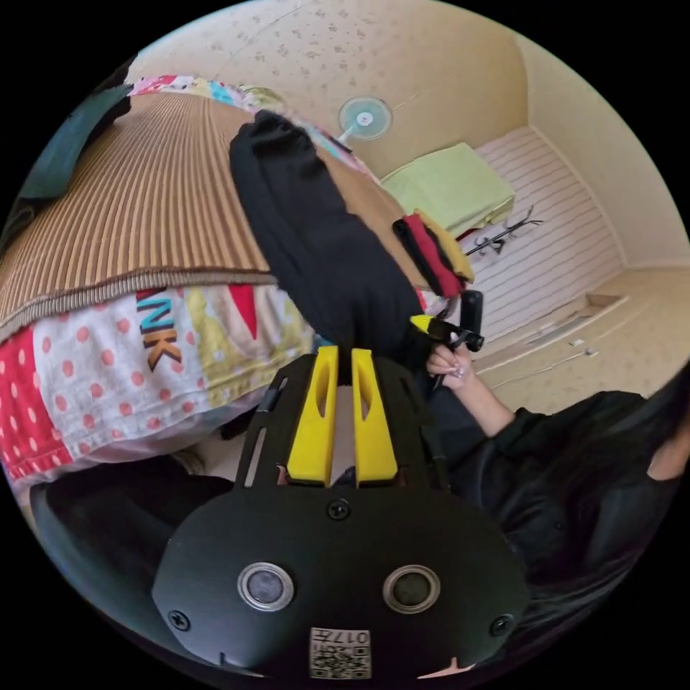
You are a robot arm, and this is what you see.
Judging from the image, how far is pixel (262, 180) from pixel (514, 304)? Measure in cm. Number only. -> 289.6
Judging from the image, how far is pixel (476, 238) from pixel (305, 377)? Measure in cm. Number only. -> 280.0
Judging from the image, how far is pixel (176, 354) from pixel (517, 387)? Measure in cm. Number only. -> 161.1
